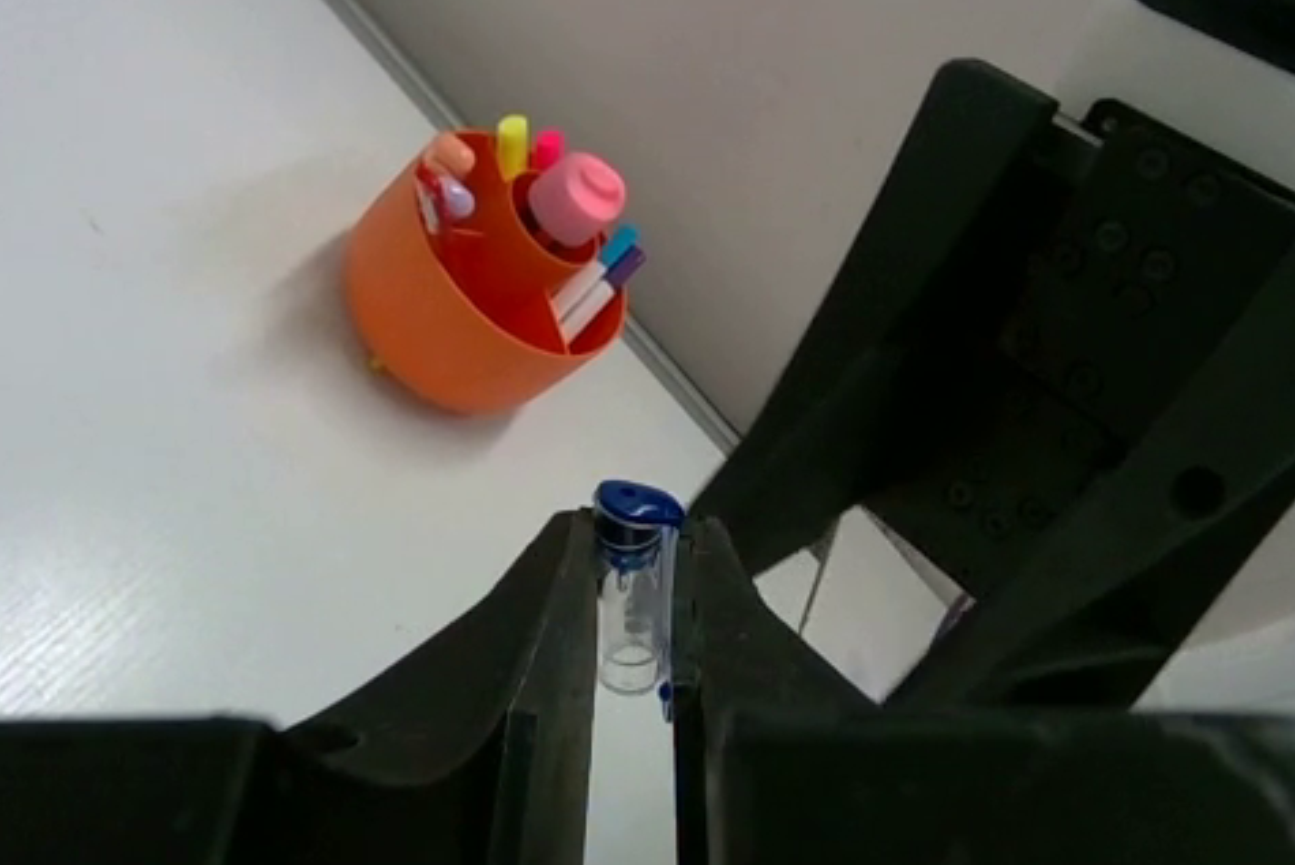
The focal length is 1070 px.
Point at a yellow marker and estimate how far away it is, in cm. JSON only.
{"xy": [513, 129], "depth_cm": 60.7}
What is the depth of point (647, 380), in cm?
79.0
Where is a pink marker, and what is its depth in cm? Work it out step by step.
Pixel: (579, 192)
Opposite edges: (538, 236), (607, 166)
Apparent size = sqrt((607 - 538)^2 + (236 - 166)^2) = 98 px
Real size: about 5.2 cm
Distance from the camera = focal length * real size / apparent size = 1070 * 5.2 / 98 = 56.8 cm
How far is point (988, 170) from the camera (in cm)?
19.2
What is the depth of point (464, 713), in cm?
7.9
